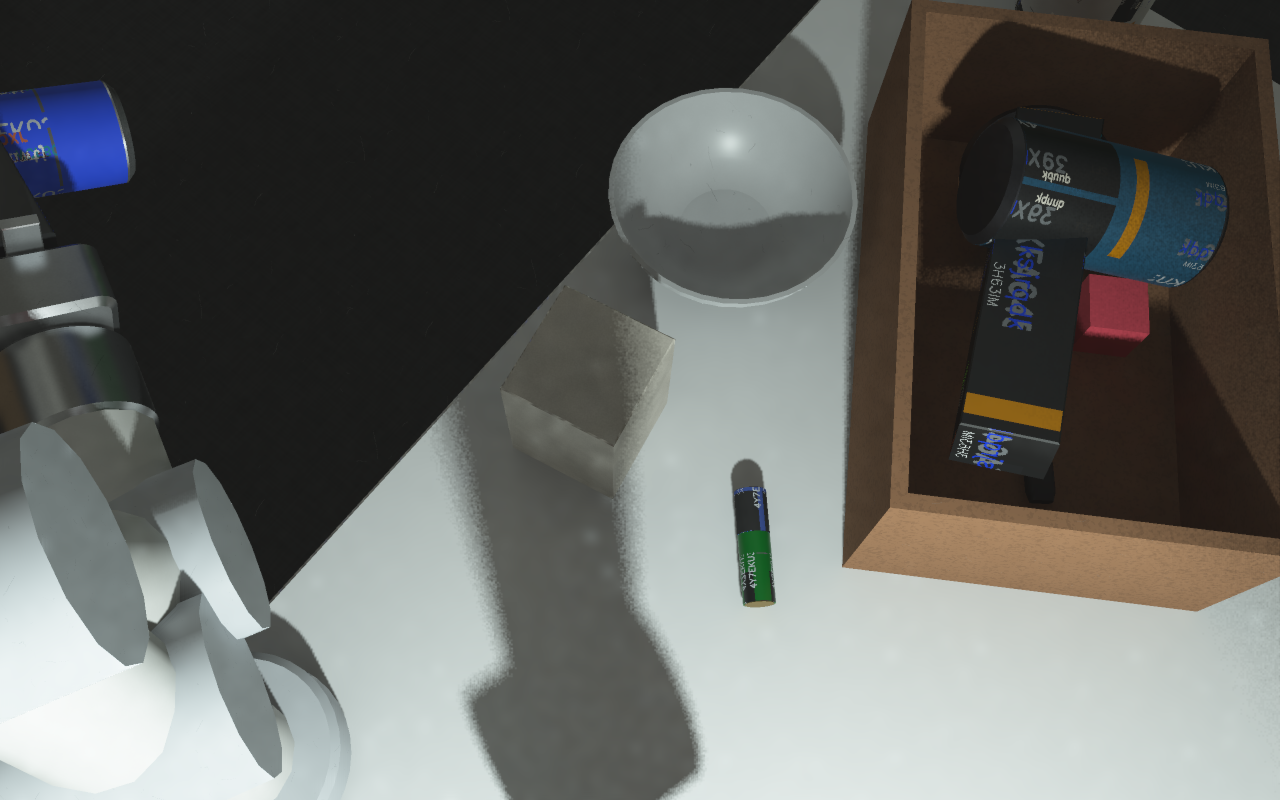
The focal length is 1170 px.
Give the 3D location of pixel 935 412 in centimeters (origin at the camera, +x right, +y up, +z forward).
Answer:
(17.5, -0.7, 69.4)

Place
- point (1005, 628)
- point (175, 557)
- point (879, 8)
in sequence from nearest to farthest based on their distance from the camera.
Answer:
point (175, 557) → point (1005, 628) → point (879, 8)

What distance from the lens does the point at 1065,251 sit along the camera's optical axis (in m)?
0.586

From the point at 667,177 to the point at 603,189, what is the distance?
831 millimetres

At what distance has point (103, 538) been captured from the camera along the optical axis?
0.371 meters

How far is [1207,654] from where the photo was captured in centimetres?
64.9

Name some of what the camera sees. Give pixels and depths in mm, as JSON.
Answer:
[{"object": "box", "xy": [588, 390], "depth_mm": 597}, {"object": "can", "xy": [1094, 201], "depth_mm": 580}]

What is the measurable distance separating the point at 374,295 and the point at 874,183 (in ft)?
2.990

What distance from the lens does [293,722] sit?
0.589 metres

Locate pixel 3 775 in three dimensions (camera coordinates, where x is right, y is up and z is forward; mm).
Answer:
(-228, -134, 419)

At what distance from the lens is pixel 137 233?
4.959ft

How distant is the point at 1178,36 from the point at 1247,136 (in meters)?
0.068

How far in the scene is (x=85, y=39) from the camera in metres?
1.620

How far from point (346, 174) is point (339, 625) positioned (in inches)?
40.48

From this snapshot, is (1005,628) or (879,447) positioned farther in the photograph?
(1005,628)

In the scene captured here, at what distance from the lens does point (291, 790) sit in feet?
1.893

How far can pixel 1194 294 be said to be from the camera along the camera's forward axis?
0.691 m

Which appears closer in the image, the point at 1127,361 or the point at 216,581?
the point at 216,581
